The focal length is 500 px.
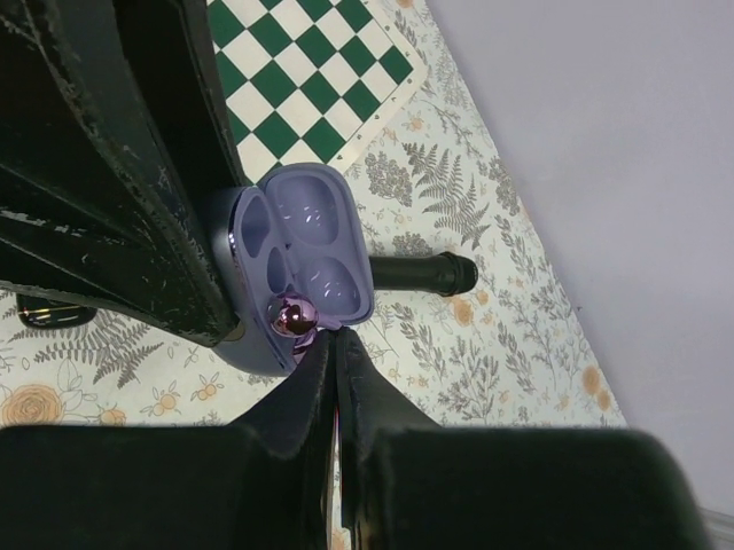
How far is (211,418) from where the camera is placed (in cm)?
42.5

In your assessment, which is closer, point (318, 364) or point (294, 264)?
point (318, 364)

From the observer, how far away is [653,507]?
3.1cm

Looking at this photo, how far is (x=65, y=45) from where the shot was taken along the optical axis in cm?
7.0

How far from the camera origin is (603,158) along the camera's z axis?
1.904ft

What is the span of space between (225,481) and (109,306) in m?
0.11

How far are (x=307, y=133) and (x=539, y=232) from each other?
0.36 m

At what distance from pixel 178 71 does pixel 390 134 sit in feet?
1.54

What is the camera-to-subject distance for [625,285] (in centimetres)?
64.8

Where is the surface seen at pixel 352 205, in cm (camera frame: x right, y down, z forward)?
(-0.4, -2.0, 14.3)

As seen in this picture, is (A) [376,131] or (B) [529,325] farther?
(B) [529,325]

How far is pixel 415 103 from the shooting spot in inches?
23.50

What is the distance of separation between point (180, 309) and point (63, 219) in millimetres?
35

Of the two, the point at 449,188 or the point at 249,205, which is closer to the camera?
the point at 249,205

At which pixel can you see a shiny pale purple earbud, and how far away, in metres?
(290, 315), 0.137 metres

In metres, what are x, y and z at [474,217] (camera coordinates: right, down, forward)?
(0.133, -0.072, 0.629)

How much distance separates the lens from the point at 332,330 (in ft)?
0.47

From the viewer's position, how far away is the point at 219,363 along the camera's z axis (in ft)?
1.43
